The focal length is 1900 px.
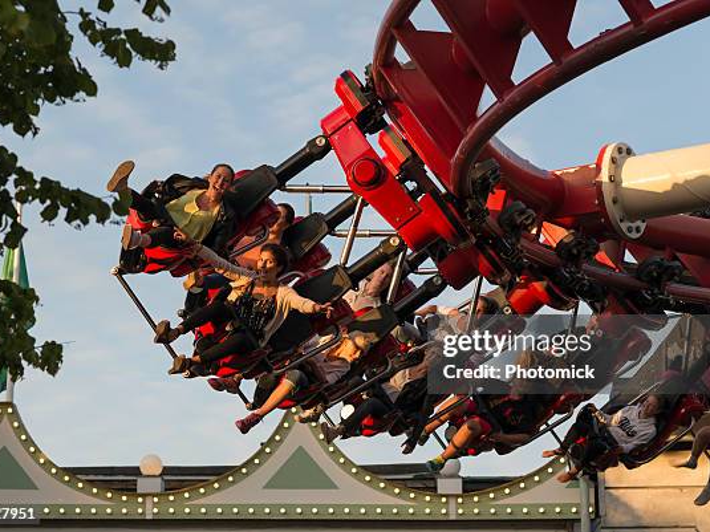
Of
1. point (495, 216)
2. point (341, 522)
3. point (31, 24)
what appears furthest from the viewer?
point (341, 522)

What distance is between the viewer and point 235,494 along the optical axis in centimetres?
2937

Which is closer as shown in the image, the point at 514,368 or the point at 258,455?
the point at 514,368

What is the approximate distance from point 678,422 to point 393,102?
6.02m

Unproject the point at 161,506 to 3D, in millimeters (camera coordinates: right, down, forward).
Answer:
(-3003, 3723, 29452)

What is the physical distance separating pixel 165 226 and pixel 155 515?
549 inches

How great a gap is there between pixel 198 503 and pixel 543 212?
15247 mm

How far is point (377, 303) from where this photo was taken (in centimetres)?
1948

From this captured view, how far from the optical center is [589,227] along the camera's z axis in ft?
49.3

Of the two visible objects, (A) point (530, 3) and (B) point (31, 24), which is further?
(A) point (530, 3)

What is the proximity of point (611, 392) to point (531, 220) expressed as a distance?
5.23 metres

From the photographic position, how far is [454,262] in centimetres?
1614

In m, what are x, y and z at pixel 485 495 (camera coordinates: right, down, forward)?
(2.00, 3.53, 29.24)

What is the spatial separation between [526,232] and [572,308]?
197cm

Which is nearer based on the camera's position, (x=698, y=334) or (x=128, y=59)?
(x=128, y=59)

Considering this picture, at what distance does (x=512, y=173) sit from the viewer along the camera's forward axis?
48.5 ft

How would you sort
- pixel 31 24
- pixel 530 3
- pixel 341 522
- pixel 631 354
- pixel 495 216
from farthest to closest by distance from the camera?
pixel 341 522 > pixel 631 354 > pixel 495 216 > pixel 530 3 > pixel 31 24

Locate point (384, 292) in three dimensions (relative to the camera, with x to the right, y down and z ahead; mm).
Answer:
(296, 269, 19281)

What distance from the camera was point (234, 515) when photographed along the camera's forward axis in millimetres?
29218

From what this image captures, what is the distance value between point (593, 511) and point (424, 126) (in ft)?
51.2

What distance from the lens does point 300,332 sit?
17000 millimetres

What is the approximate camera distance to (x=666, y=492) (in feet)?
93.9

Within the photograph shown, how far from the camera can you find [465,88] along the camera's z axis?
13.6m
